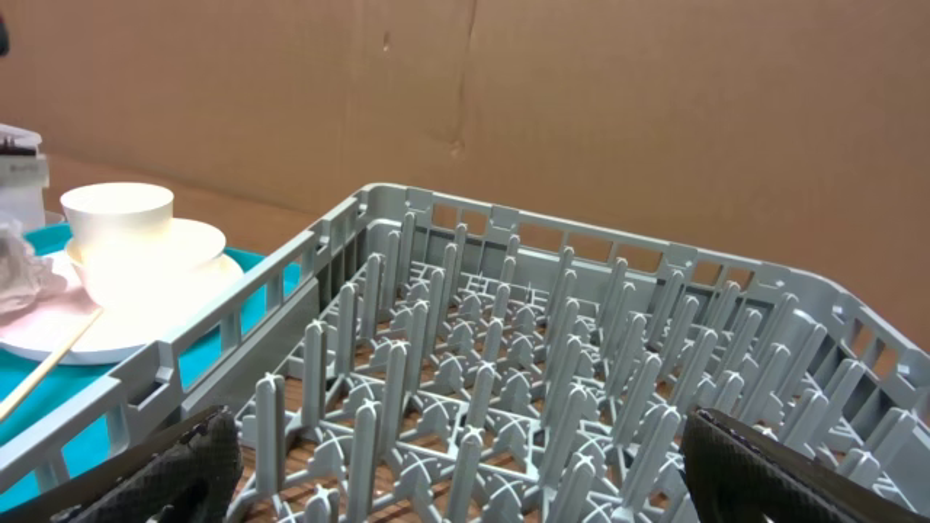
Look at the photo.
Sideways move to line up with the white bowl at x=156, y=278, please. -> It's 245 mm to the left.
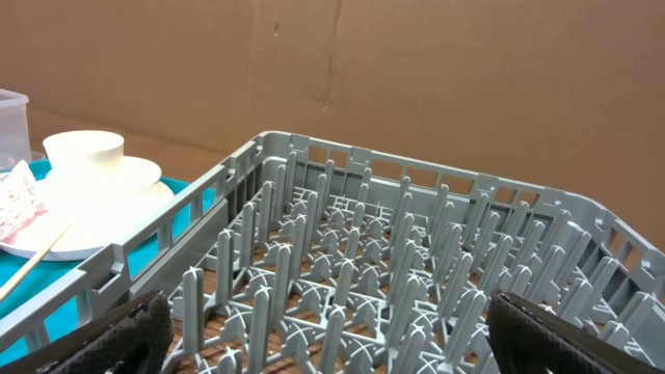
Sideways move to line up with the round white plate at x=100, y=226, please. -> It's 246 mm to the left.
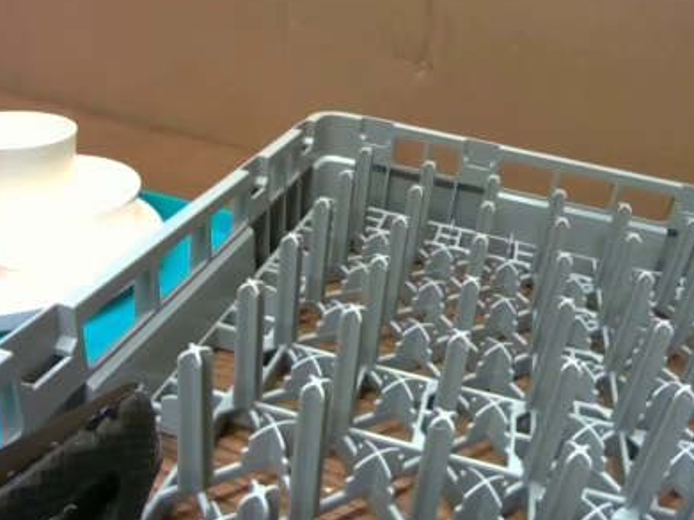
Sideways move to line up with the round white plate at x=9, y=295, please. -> It's 250 mm to the left.
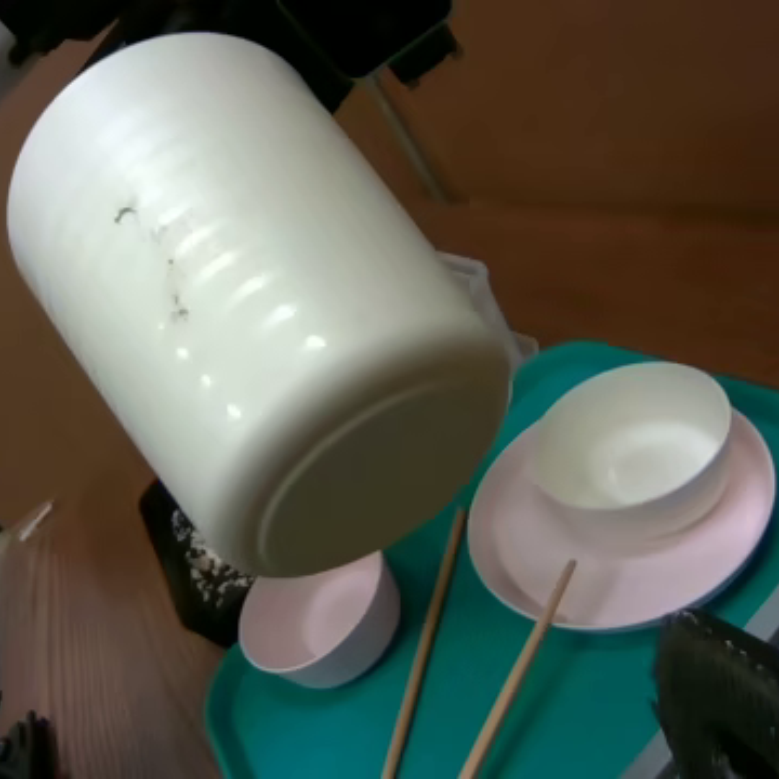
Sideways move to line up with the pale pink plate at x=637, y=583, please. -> It's 176 mm to the right.
